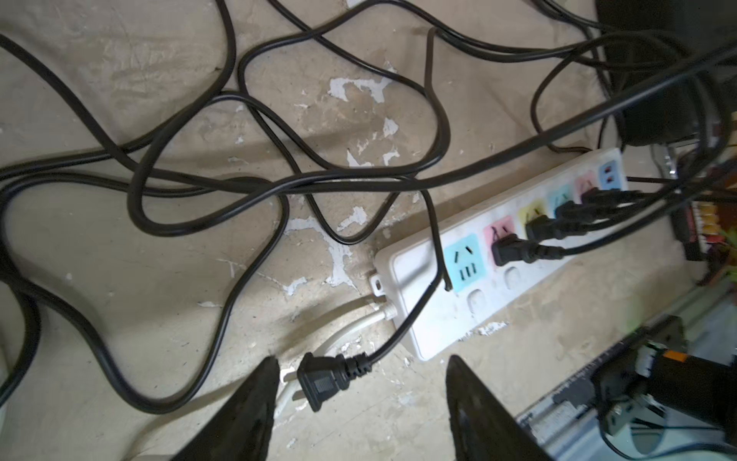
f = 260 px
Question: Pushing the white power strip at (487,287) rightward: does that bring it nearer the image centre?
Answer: no

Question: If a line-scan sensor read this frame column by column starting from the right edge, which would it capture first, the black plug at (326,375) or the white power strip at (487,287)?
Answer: the white power strip

